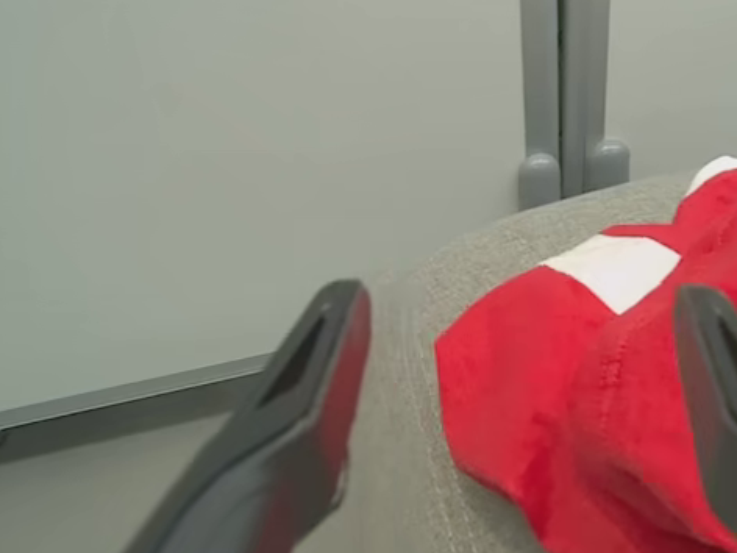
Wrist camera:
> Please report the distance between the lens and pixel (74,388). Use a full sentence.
From the lens, pixel (74,388) is about 72.4 centimetres away.
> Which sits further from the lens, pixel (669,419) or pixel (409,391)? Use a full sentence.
Of pixel (409,391) and pixel (669,419), the more distant from the viewpoint is pixel (409,391).
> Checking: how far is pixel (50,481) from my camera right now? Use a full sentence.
Looking through the camera, pixel (50,481) is about 75.6 centimetres away.
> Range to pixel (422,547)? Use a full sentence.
The distance from the camera to pixel (422,547) is 27.7 centimetres.
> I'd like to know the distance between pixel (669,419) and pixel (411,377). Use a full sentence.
Pixel (411,377) lies at a distance from pixel (669,419) of about 17.3 centimetres.
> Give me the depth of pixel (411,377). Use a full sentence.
Judging by eye, pixel (411,377) is 33.7 centimetres from the camera.
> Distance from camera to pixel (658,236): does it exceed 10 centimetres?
yes
